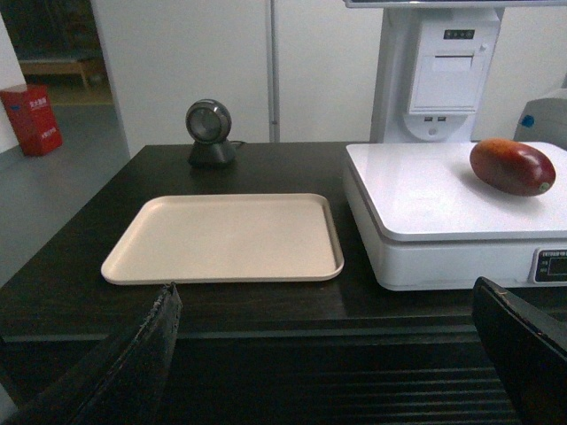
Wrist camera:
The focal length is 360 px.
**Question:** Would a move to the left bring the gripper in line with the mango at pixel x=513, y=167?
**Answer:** nope

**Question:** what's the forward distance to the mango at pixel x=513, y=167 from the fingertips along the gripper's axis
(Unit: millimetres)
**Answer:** 302

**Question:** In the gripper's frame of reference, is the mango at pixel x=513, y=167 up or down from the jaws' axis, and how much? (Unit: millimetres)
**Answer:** 84 down

